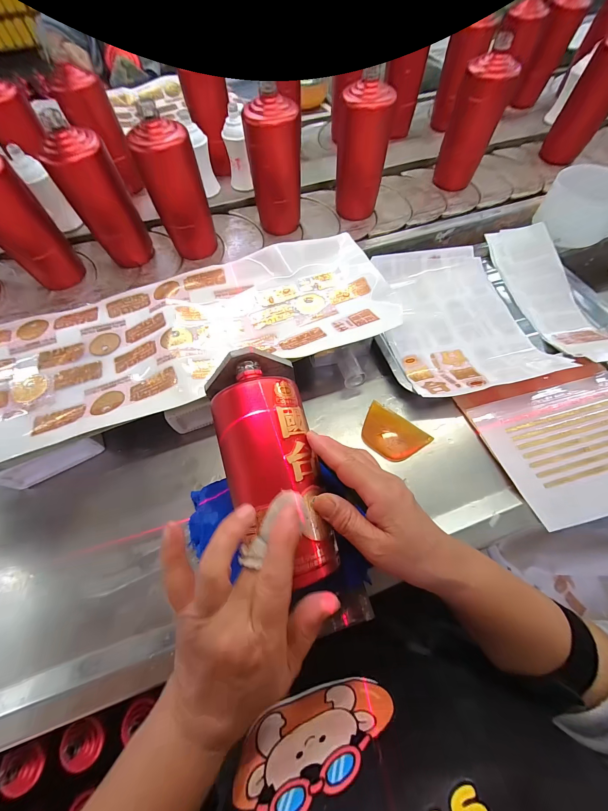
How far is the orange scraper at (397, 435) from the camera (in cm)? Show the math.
Edges: (371, 403), (430, 443)
Real size ≈ 9.2 cm
Apparent size = √((430 - 371)² + (443 - 403)²) = 71 px
Focal length ≈ 290 px
Depth = focal length · real size / apparent size = 290 · 9.2 / 71 = 37.6 cm
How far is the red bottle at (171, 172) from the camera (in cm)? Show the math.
Edges: (141, 101), (206, 258)
Real size ≈ 26.8 cm
Apparent size = √((206 - 141)² + (258 - 101)²) = 170 px
Depth = focal length · real size / apparent size = 290 · 26.8 / 170 = 45.7 cm
